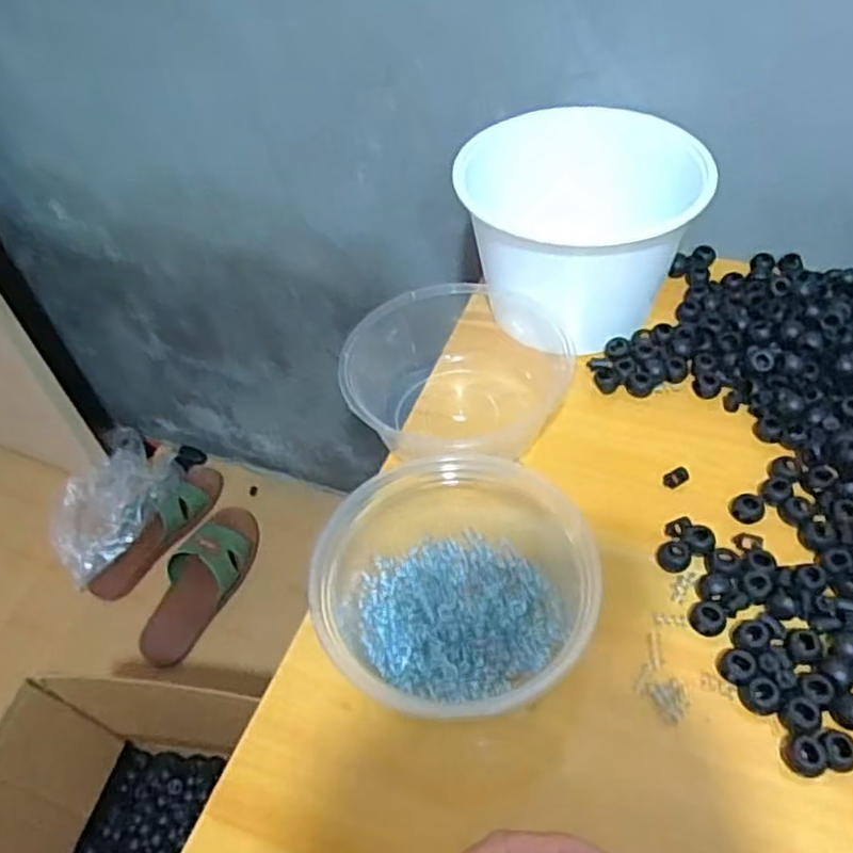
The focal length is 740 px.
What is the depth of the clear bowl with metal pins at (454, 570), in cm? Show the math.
Edges: (308, 587), (603, 587)
Real size across the view ≈ 15.1 cm
Size in the image = 603 − 308 = 295 px
Depth = focal length × real size ÷ size in the image = 740 × 15.1 ÷ 295 = 37.9 cm
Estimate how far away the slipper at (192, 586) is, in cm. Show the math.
Edges: (250, 512), (142, 656)
Real size across the view ≈ 23.7 cm
Size in the image = √((250 − 142)² + (656 − 512)²) = 180 px
Depth = focal length × real size ÷ size in the image = 740 × 23.7 ÷ 180 = 97.4 cm
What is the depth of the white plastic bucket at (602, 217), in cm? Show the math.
Edges: (452, 182), (719, 182)
Real size across the view ≈ 19.1 cm
Size in the image = 719 − 452 = 267 px
Depth = focal length × real size ÷ size in the image = 740 × 19.1 ÷ 267 = 52.9 cm
